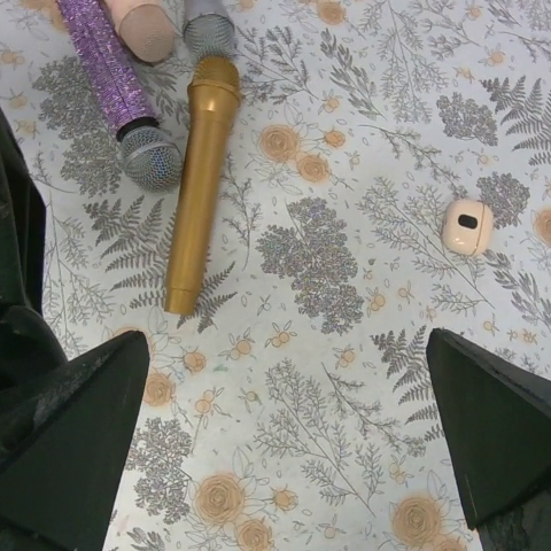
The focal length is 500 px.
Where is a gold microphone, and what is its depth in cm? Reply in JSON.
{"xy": [215, 85], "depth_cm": 43.4}
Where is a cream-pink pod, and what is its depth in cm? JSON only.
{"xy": [144, 28], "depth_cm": 44.4}
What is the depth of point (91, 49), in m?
0.436
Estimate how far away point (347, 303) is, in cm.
45.9
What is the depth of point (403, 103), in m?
0.506
